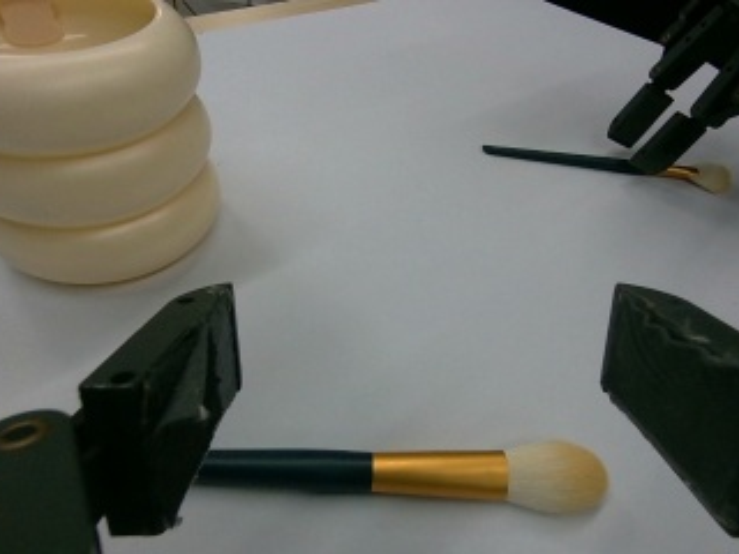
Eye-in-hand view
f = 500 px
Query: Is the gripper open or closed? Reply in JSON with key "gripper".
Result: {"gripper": "open"}
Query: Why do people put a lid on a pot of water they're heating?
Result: A lid traps heat, so the water boils sooner.
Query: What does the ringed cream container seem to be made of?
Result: Glossy plastic or ceramic
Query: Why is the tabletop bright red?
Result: It isn't; it's whitish-grey.
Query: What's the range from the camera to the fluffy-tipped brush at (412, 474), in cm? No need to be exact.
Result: 16 centimetres, roughly.
